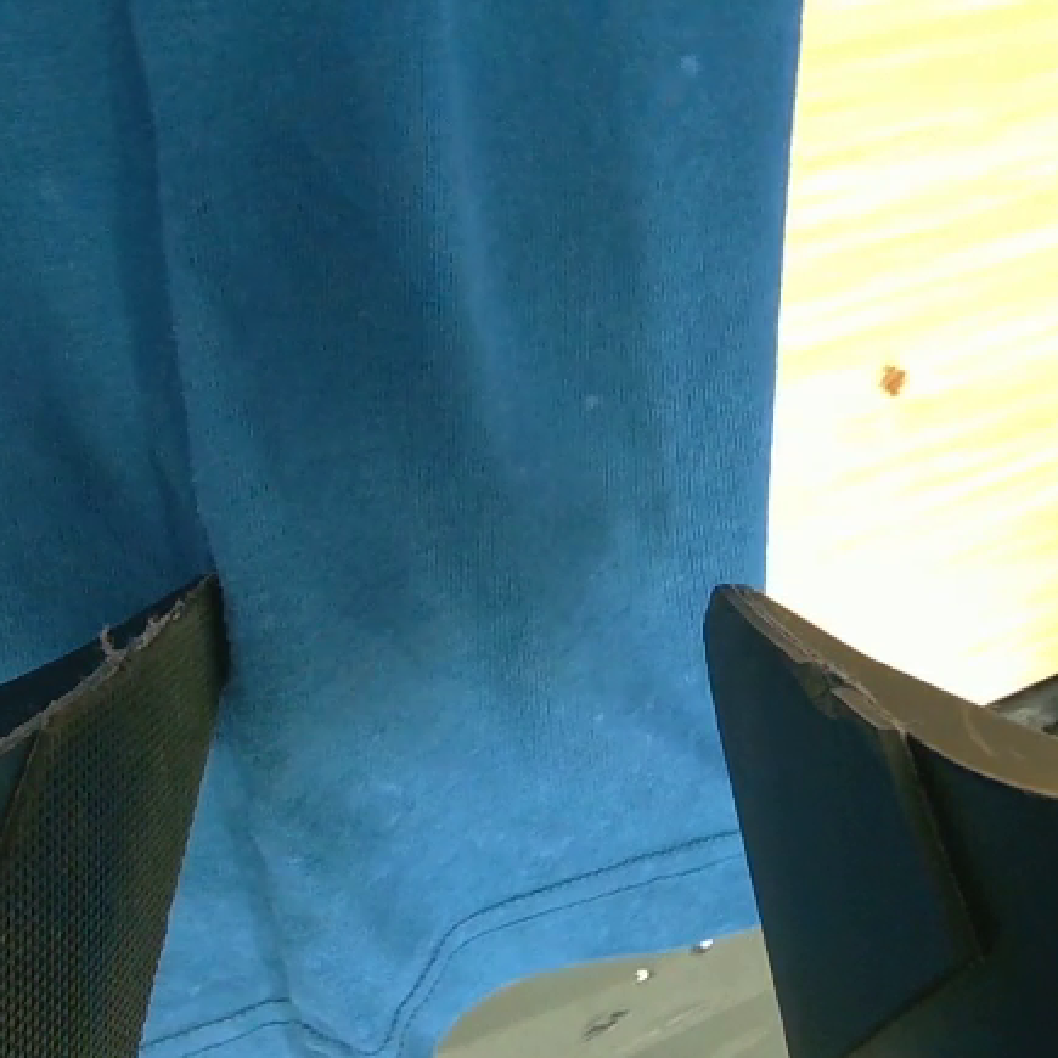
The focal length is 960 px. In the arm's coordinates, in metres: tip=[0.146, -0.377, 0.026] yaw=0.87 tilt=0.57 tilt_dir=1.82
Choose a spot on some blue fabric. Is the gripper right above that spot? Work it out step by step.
Blue fabric: pixel (305, 249)
Spot straight below the gripper: (452, 580)
Error right in the picture ≈ -0.020 m
Error up in the picture ≈ 0.055 m
Picture right, in the arm's axes = (cos(yaw), sin(yaw)) = (cos(0.87), sin(0.87)) = (0.645, 0.764)
Picture up, in the arm's axes = (-sin(yaw), cos(yaw)) = (-0.764, 0.645)
Move = error right * picture right + error up * picture up = -0.020 * (0.645, 0.764) + 0.055 * (-0.764, 0.645) = (-0.055, 0.020) m
New position = tip + move = (0.146, -0.377) + (-0.055, 0.020) = (0.091, -0.357) m
Length of the move = sqrt((-0.055)^2 + 0.020^2) = 0.059 m
Lined up (within 0.02 m)? 0.059 >= 0.02, so no
